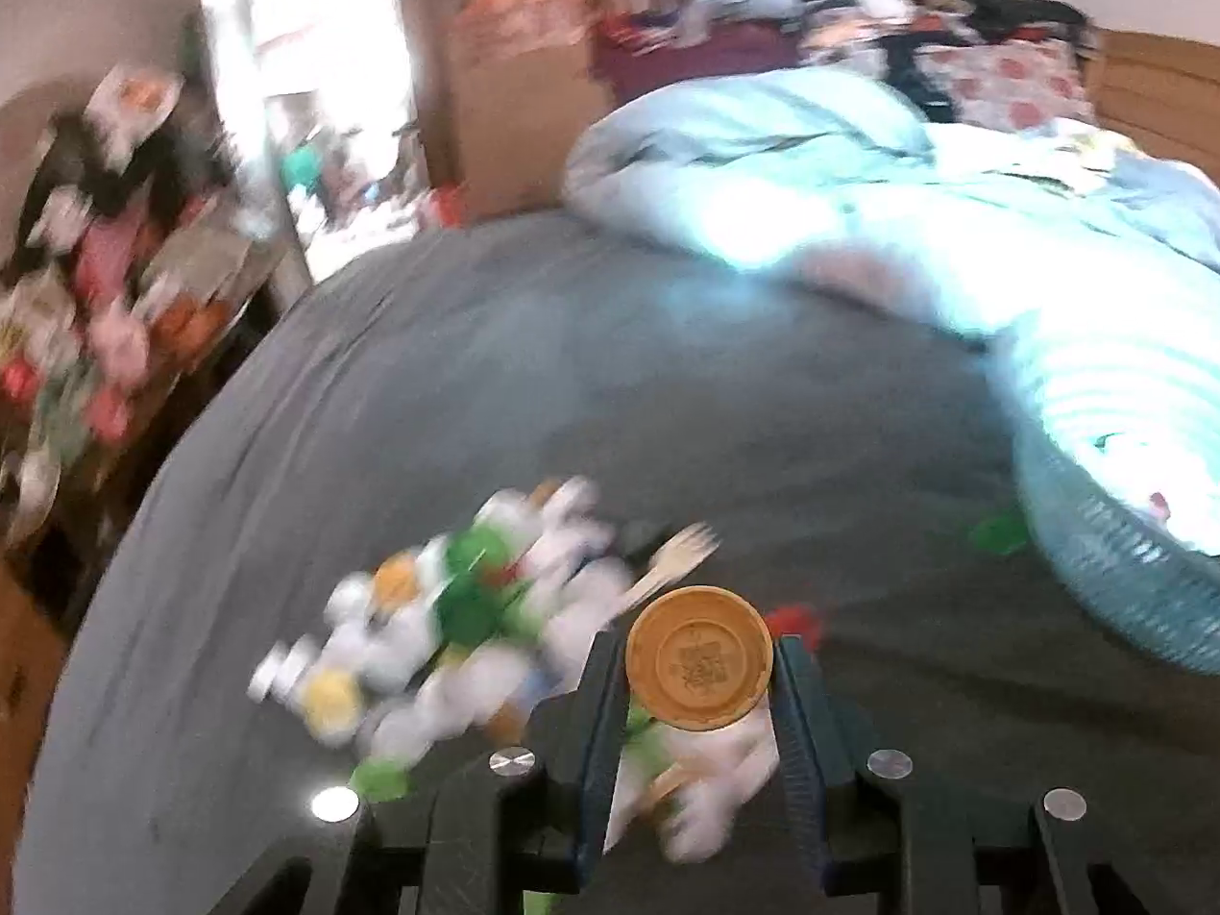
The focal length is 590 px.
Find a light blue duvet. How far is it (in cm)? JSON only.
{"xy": [896, 170], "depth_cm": 91.5}
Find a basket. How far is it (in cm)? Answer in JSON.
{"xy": [1175, 545], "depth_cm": 19.8}
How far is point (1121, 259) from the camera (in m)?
0.592
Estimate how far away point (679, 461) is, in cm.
43.0
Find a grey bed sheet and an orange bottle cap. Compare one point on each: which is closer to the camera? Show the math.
Grey bed sheet: at (608, 391), depth ≈ 51.5 cm
Orange bottle cap: at (699, 670), depth ≈ 11.3 cm
Depths: 11.3 < 51.5
Answer: orange bottle cap
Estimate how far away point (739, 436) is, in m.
0.451
